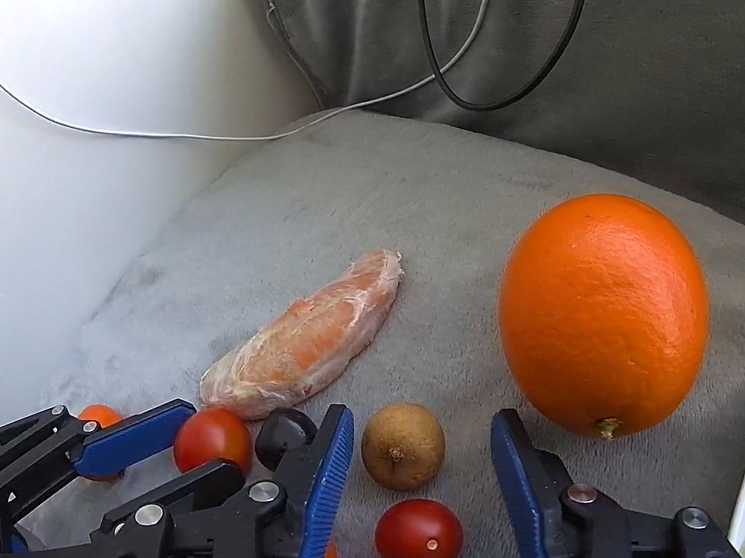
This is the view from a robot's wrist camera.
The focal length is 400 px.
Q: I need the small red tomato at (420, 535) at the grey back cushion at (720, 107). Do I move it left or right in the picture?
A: right
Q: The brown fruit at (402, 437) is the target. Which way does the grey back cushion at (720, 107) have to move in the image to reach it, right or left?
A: left
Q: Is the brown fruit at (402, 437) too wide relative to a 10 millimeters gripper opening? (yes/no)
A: Yes.
